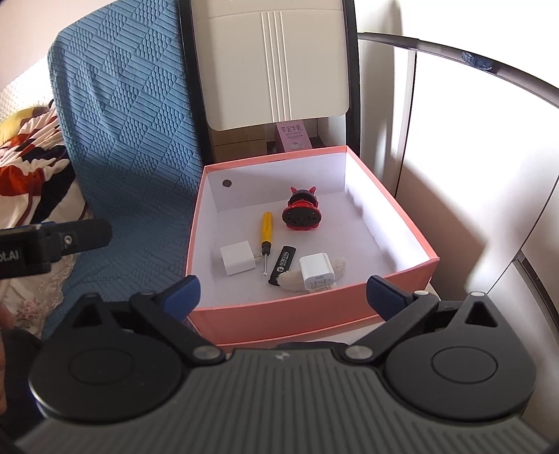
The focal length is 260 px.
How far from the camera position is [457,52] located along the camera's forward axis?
29.7cm

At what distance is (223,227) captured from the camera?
52.7 cm

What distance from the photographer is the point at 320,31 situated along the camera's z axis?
41.5cm

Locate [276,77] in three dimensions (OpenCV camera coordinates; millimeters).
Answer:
(-4, -259, 458)

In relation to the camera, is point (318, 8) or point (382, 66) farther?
point (382, 66)

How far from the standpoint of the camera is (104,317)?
0.061 m

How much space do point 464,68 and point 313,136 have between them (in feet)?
4.235

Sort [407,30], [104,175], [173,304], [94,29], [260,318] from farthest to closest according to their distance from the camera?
1. [104,175]
2. [407,30]
3. [94,29]
4. [260,318]
5. [173,304]

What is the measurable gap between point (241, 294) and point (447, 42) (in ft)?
1.870

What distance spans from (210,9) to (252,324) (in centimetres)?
52.2

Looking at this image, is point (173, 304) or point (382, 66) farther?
point (382, 66)

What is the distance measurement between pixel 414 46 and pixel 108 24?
0.646 metres

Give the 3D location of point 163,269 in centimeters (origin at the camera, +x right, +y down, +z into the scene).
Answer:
(-22.2, 11.3, 45.4)

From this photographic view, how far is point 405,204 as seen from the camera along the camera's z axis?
581 millimetres

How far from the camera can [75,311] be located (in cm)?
6.1

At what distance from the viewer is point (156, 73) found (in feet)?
1.366

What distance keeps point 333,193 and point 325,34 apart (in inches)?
13.94

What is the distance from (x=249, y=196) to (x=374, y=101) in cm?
42.4

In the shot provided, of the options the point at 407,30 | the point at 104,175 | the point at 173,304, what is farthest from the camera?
the point at 104,175

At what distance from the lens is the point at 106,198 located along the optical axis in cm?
55.3

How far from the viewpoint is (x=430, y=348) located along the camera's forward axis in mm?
50

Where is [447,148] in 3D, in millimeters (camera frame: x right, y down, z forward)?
(312, -115, 394)
